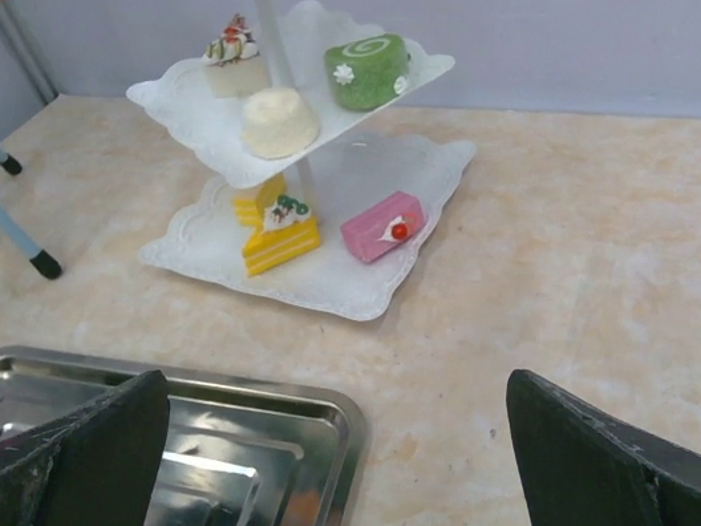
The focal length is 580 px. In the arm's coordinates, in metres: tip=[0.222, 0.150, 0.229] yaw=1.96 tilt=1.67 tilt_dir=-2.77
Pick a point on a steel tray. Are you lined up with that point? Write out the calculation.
Steel tray: at (259, 464)
Spot straight below the gripper: below the picture
Offset right in the picture ≈ -0.093 m
Offset up in the picture ≈ 0.107 m
Picture right, in the arm's axes = (cos(yaw), sin(yaw)) = (cos(1.96), sin(1.96)) = (-0.379, 0.925)
Picture up, in the arm's axes = (-sin(yaw), cos(yaw)) = (-0.925, -0.379)
Move = offset right × picture right + offset up × picture up = -0.093 × (-0.379, 0.925) + 0.107 × (-0.925, -0.379) = (-0.064, -0.127) m
Target = tip + move = (0.222, 0.150) + (-0.064, -0.127) = (0.158, 0.023) m
Length of the move = √((-0.064)² + (-0.127)²) = 0.142 m
Lined up (within 0.02 m)? 0.142 ≥ 0.02, so no
